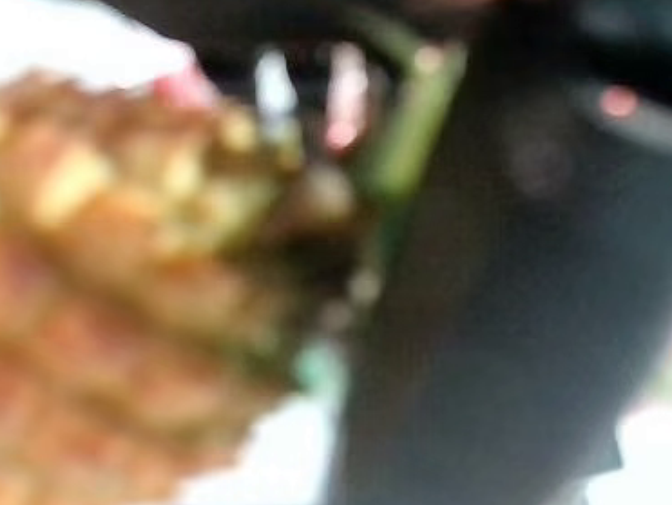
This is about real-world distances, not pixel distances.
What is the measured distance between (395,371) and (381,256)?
0.058ft

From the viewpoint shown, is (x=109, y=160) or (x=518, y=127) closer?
(x=518, y=127)

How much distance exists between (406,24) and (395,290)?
32 millimetres

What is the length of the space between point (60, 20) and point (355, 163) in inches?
10.83

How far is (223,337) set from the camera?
8.1 cm

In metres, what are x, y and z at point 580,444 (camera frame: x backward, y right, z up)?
(-0.066, 0.029, -0.023)

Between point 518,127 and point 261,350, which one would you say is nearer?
point 518,127

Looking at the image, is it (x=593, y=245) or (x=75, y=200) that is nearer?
(x=593, y=245)

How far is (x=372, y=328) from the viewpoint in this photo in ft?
0.240

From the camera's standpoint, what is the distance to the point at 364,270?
8.8cm

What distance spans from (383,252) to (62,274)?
46 millimetres

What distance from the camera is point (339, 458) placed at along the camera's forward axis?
81 mm

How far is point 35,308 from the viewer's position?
8.0 cm

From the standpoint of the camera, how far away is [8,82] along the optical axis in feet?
0.323

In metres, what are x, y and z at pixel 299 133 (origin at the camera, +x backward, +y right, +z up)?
(-0.097, -0.006, 0.021)

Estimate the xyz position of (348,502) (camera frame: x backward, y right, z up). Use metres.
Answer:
(-0.082, 0.002, -0.036)

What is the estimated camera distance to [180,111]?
0.302 feet

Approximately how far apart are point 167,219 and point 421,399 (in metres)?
0.043

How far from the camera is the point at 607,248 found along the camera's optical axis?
4.9 cm

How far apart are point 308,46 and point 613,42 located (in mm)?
37

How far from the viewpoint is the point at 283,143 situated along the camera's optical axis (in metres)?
0.095
